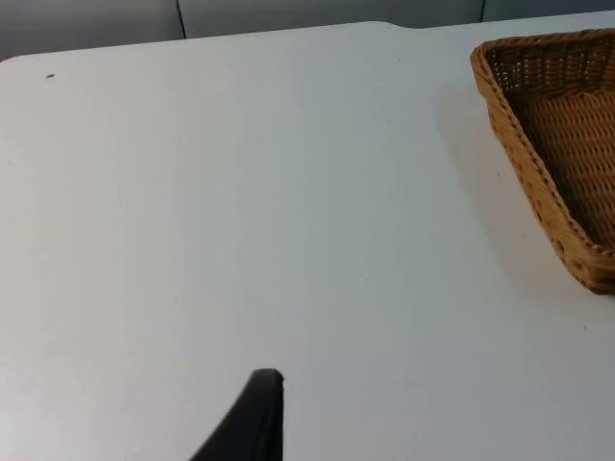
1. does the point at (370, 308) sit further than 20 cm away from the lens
Yep
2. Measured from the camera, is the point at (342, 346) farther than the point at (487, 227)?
Nope
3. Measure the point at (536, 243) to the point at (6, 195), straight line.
Roughly 49.4 cm
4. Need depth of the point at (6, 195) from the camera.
Roughly 57.5 cm
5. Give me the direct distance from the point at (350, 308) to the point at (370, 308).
Roughly 1.6 cm
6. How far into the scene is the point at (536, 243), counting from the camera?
Roughly 50.7 cm
